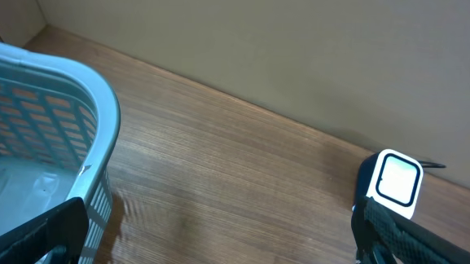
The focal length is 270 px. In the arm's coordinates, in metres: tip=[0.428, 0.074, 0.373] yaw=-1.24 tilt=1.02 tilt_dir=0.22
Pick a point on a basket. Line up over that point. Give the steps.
Basket: pixel (41, 125)
Spot straight below the gripper: below the picture
Error right in the picture ≈ -0.184 m
Error up in the picture ≈ 0.137 m
Picture right, in the arm's axes = (cos(yaw), sin(yaw)) = (cos(-1.24), sin(-1.24)) = (0.325, -0.946)
Picture up, in the arm's axes = (-sin(yaw), cos(yaw)) = (0.946, 0.325)
Move = error right · picture right + error up · picture up = -0.184 · (0.325, -0.946) + 0.137 · (0.946, 0.325) = (0.070, 0.219) m
Target = tip + move = (0.428, 0.074) + (0.070, 0.219) = (0.498, 0.293) m
Distance to move = √(0.070² + 0.219²) = 0.230 m
Lined up before the move (within 0.02 m)? 0.230 ≥ 0.02, so no
